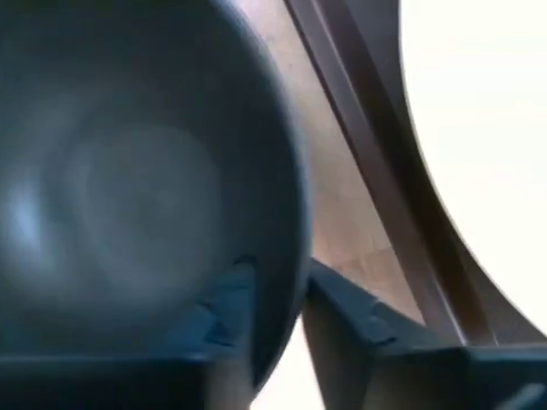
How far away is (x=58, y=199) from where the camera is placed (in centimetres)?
14.7

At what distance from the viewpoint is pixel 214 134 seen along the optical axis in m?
0.135

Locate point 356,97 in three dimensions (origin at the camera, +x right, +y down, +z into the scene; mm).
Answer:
(29, -38, 134)

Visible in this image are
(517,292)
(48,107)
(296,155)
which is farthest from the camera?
(48,107)

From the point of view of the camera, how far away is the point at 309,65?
0.501ft

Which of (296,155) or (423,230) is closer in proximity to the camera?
(296,155)

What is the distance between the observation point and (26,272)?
139 millimetres

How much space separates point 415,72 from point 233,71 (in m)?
0.055

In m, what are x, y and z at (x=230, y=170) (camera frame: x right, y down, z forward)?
(-0.016, -0.013, 0.135)

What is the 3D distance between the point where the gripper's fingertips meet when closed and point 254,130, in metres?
0.044

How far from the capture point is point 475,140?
0.121 metres

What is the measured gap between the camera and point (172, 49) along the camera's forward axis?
11.7 centimetres

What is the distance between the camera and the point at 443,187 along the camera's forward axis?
0.385ft

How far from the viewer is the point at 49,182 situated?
0.476 feet

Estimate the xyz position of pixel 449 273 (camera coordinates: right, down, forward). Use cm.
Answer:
(6.4, 2.5, 13.9)

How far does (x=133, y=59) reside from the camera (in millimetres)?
126

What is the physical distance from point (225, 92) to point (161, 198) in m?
0.053

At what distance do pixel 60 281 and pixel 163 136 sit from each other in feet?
0.236

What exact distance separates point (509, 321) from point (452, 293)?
0.081ft

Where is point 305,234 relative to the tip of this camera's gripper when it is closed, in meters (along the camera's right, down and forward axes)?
(0.005, -0.012, -0.017)

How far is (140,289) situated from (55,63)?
9.0 centimetres

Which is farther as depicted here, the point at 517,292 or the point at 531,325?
the point at 531,325

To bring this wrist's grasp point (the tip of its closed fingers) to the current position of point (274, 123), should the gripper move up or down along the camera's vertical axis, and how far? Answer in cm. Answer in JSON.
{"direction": "up", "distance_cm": 4.1}

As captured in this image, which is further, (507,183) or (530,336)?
(530,336)

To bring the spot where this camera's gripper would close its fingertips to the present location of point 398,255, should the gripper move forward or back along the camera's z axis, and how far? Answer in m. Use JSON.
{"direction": "forward", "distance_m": 0.035}

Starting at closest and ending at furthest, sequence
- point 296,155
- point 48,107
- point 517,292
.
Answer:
point 296,155 < point 517,292 < point 48,107

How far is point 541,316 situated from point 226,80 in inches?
4.64
